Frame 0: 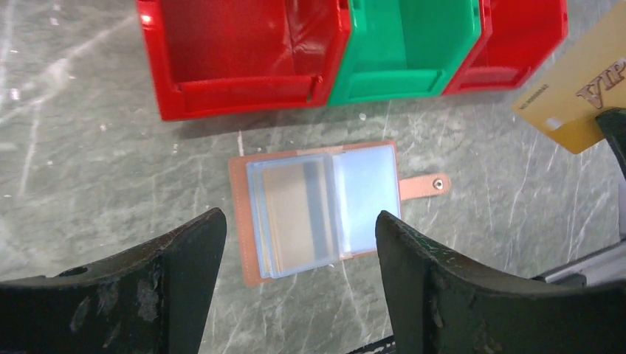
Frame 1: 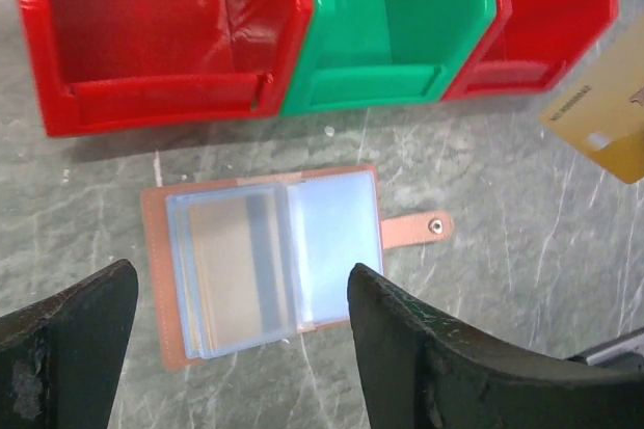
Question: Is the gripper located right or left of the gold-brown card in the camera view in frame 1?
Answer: Left

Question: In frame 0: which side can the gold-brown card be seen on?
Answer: Right

